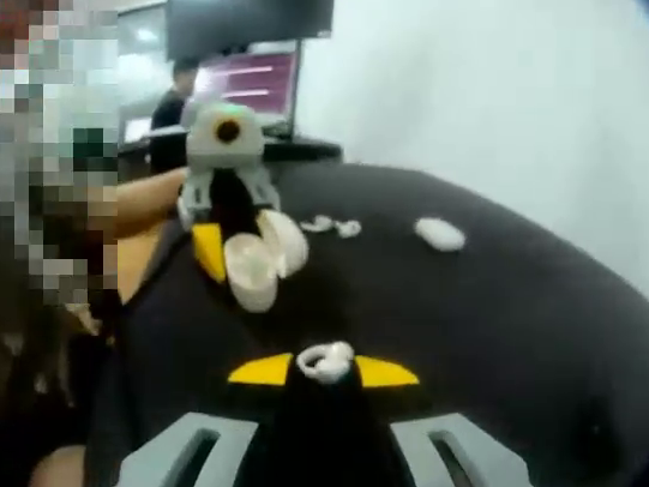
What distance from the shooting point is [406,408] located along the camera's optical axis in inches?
2.50

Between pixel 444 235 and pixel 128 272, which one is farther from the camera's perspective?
pixel 128 272

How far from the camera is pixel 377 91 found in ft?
3.219

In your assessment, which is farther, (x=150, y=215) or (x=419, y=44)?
(x=419, y=44)

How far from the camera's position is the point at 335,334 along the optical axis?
0.144 meters

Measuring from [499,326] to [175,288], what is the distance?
0.242 m

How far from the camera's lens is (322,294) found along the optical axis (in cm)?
17.8

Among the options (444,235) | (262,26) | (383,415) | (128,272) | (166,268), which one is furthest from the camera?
(128,272)

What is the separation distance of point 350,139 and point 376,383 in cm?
134.2

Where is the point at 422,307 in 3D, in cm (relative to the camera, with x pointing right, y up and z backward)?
(7.1, -4.6, -17.0)

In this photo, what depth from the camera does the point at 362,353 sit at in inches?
5.14

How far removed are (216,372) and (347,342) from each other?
2.93 inches

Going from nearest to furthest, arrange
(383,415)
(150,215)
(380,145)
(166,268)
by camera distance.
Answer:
1. (383,415)
2. (166,268)
3. (150,215)
4. (380,145)

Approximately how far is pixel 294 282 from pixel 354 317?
0.178 feet

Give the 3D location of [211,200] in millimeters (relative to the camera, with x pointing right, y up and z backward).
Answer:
(-100, 38, -208)

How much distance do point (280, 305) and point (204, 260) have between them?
0.063m

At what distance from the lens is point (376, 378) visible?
0.280ft

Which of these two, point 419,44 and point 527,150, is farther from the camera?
point 419,44

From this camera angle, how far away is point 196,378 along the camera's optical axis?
0.103m

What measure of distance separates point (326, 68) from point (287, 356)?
5.808 feet

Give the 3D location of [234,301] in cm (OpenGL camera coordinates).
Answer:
(-6.1, -3.9, -16.1)

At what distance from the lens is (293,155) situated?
1318 mm

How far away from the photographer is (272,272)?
15.2 centimetres
